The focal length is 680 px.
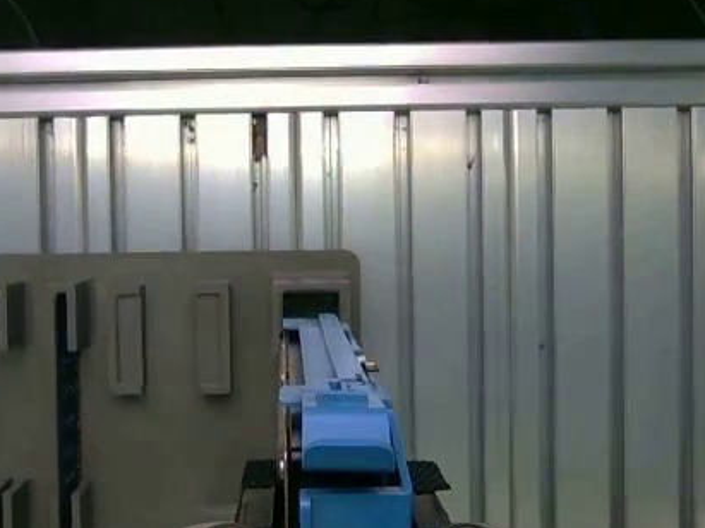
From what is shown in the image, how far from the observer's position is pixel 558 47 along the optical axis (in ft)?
1.26

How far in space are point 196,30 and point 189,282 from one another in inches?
37.06

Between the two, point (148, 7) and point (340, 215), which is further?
point (148, 7)

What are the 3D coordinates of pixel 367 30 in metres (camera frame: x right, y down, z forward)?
(0.027, -0.418, 1.203)

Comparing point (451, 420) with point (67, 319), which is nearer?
point (67, 319)

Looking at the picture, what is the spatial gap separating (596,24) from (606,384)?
1.01 meters

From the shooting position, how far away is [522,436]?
40.1 cm

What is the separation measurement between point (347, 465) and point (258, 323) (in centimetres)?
24.6

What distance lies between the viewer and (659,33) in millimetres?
1247

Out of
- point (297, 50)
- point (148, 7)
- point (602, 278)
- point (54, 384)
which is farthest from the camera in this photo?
point (148, 7)

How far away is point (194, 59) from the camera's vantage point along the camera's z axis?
1.207 ft

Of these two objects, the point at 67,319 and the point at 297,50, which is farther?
the point at 297,50

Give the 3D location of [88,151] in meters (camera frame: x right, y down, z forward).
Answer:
(-0.148, -0.063, 0.367)

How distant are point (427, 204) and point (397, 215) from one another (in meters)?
0.02

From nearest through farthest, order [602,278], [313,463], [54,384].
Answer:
1. [313,463]
2. [54,384]
3. [602,278]

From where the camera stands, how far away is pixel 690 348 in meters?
0.41

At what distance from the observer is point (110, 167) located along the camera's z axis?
14.53 inches

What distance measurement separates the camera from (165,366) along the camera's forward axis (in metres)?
0.37

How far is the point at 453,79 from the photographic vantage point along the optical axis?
0.38m

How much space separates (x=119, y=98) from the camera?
0.37 metres

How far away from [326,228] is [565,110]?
150mm

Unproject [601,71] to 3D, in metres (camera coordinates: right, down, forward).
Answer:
(0.139, -0.109, 0.389)

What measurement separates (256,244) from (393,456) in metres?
0.26
